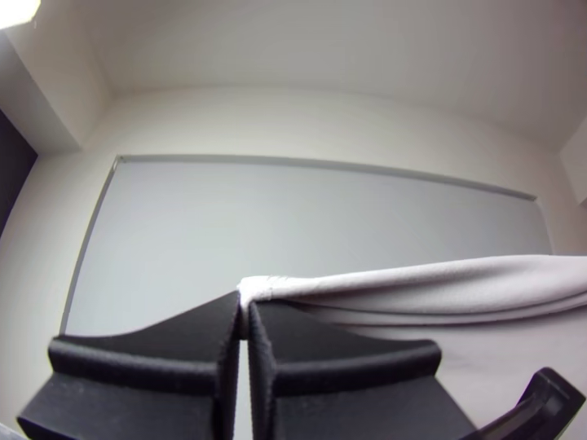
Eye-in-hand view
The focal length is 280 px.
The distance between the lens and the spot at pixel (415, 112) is 1.03 m.
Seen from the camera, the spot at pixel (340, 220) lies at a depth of 0.82 m.
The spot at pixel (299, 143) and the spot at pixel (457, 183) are 0.59 m apart.
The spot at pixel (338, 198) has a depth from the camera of 0.85 m.
